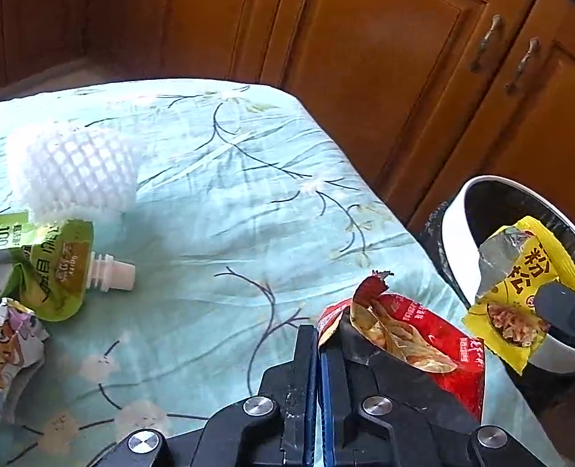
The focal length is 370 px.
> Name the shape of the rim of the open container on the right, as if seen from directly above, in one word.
Round
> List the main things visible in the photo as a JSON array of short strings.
["red wrapper", "yellow wrapper", "green pouch with a white spout", "white bubbly-textured item", "crumpled silvery wrapper", "white container with a dark interior", "black gripper fingers", "floral tablecloth", "brown wooden cabinets"]
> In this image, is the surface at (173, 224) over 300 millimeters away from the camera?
no
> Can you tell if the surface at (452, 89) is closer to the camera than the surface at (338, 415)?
no
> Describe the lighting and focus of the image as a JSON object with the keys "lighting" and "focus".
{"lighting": "bright enough to see the scene clearly", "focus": "mostly sharp"}
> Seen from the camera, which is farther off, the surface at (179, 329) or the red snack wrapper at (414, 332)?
surface at (179, 329)
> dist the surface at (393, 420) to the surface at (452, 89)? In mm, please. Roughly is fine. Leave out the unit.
617
